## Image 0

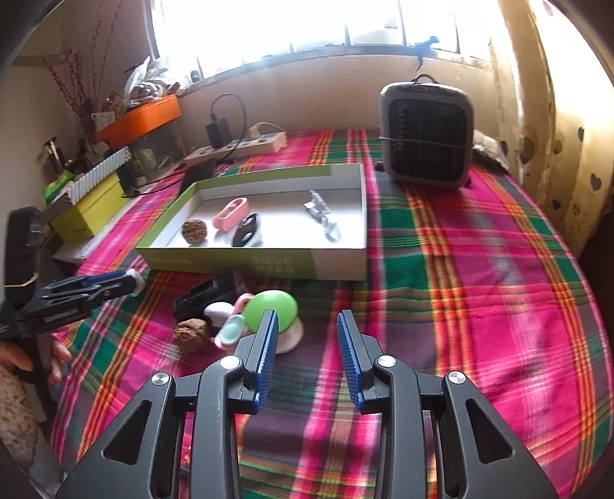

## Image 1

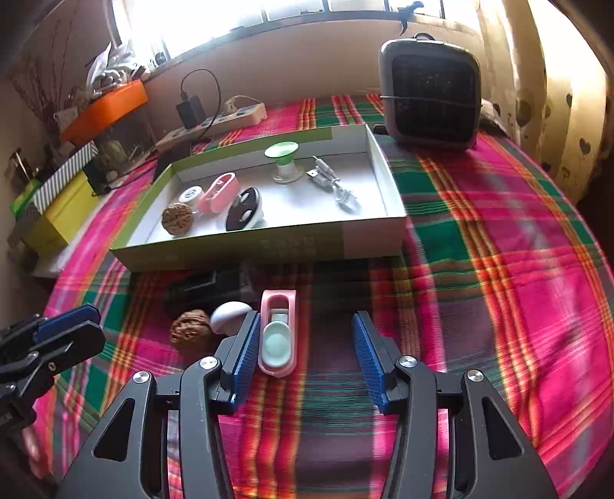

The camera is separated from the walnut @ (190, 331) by 11.9 centimetres.
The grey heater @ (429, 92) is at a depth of 17.5 centimetres.
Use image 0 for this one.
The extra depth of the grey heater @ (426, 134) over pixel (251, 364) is 13.8 centimetres.
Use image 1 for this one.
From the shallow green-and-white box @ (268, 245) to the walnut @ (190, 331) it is 7.1 centimetres.
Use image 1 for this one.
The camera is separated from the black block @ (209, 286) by 13.4 centimetres.
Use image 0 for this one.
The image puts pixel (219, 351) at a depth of 15.7 centimetres.
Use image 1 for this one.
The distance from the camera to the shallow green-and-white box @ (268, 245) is 14.6 centimetres.
